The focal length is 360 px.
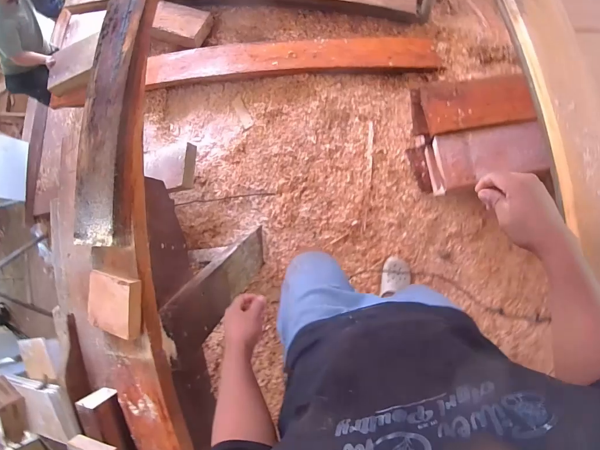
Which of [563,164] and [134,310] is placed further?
[134,310]

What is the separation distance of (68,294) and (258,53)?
1.21 meters

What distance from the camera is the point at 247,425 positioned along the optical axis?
42.5cm

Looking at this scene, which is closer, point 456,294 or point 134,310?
point 134,310

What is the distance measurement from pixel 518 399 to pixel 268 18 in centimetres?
176.0

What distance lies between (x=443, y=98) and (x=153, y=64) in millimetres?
1338

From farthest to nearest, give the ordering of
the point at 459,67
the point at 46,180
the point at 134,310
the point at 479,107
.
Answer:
1. the point at 46,180
2. the point at 459,67
3. the point at 479,107
4. the point at 134,310

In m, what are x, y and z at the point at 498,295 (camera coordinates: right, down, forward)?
(0.793, 0.304, 1.269)

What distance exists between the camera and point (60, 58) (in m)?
1.51

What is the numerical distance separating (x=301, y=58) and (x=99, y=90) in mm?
949

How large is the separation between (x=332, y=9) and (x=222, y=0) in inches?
21.67

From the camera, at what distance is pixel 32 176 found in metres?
2.48

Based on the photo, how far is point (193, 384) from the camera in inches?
35.33

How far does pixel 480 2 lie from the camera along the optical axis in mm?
1392

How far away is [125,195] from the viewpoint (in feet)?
2.39

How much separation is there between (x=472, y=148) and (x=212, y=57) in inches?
46.93

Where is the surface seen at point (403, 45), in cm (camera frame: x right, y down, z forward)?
(42.8, -77.0, 134.8)

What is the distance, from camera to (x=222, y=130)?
157.2cm

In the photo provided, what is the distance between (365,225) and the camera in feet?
4.67

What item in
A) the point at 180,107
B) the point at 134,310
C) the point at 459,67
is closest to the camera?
the point at 134,310

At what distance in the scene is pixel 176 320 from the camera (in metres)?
0.81

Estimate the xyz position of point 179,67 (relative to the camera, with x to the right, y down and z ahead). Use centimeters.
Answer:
(-60.2, -72.5, 151.7)

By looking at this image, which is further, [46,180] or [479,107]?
[46,180]
